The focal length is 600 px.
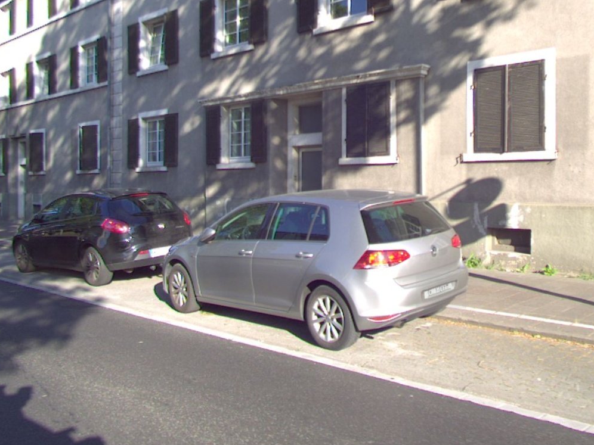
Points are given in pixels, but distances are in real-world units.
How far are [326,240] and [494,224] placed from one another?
16.2 ft

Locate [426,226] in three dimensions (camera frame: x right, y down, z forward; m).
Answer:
(1.25, 0.04, 5.65)

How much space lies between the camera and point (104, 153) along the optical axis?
20.1 metres

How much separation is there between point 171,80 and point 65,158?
7306mm

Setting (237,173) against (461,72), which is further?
(237,173)

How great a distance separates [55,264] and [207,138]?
5563mm

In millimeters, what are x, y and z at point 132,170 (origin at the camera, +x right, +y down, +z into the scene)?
(-4954, -1565, 18596)

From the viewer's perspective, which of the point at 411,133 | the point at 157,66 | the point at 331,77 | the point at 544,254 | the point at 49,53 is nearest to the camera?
the point at 544,254

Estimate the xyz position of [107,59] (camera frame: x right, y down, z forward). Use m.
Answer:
(-6.15, -5.18, 19.82)

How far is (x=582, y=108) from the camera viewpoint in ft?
28.5

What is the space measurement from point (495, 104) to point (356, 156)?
3.10 metres

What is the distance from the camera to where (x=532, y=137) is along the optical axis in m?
9.27

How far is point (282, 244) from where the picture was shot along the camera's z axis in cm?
606

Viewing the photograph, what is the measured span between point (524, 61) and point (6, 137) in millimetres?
23422

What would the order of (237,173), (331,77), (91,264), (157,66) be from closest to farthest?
(91,264) → (331,77) → (237,173) → (157,66)

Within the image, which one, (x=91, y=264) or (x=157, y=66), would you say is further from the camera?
(x=157, y=66)

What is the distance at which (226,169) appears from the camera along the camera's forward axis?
1492 centimetres

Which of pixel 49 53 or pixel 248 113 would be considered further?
pixel 49 53

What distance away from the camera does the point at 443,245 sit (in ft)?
18.8

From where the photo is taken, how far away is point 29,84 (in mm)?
24256

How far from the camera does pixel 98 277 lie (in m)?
9.89

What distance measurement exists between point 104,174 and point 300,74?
379 inches

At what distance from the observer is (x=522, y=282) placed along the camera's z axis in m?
8.44
